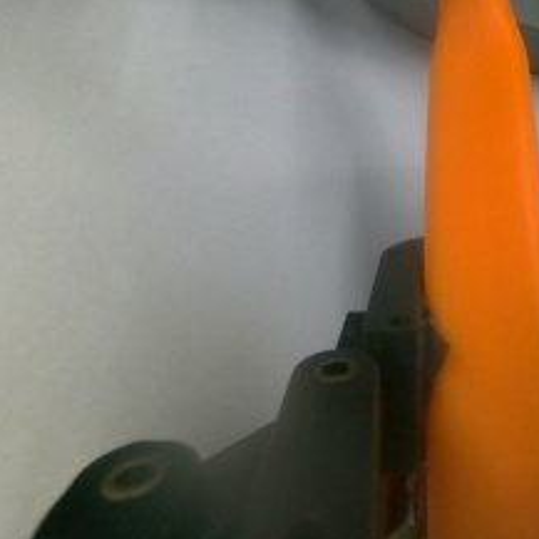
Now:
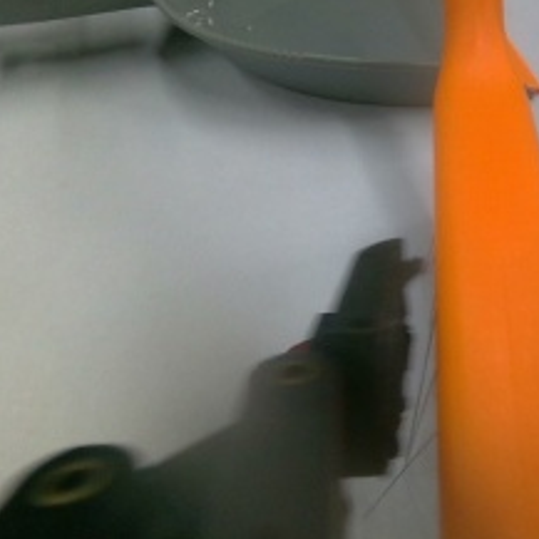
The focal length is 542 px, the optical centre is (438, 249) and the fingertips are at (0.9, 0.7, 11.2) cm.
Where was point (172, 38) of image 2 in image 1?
out of view
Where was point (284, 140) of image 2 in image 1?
[392, 73]
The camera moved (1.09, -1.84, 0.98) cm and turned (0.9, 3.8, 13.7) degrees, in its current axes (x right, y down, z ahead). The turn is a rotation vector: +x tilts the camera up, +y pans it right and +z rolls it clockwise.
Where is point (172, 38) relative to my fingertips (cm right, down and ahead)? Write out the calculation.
Same point in image 1: out of view, so can't triangulate
Depth ≈ 25.5 cm
Right of the camera = (x − centre x) × depth / focal length = (172 − 438) × 25.5 / 542 = -12.5 cm
Down from the camera = (y − centre y) × depth / focal length = (38 − 249) × 25.5 / 542 = -9.9 cm
Offset = (right, down, depth) − fingertips = (-12.5, -9.9, 25.5) − (0.9, 0.7, 11.2) = (-13.4, -10.6, 14.3) cm
Is that point where the fingertips would close? no
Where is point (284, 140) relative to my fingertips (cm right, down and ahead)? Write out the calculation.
Same point in image 1: (392, 73)
Lens distortion: small
With the camera's turn undone = (392, 73) rotated by (-0.9, -3.8, -13.7) degrees = (316, 101)
Disparity in y = 101 − 140 = -39 px
Pixels from centre = 101 − 249 = -148 px
Depth = (focal length × move down − pixels from centre × move ahead) / disparity = (542 × (-1.84) − (-148) × 0.98) / (-39) = (-997.28 − (-145.04)) / (-39) = -852.24 / (-39) = 21.9 cm
Right of the camera = (x − centre x) × depth / focal length = (284 − 438) × 21.9 / 542 = -6.2 cm
Down from the camera = (y − centre y) × depth / focal length = (140 − 249) × 21.9 / 542 = -4.4 cm
Offset = (right, down, depth) − fingertips = (-6.2, -4.4, 21.9) − (0.9, 0.7, 11.2) = (-7.1, -5.1, 10.7) cm
Is that point where the fingertips would close? no
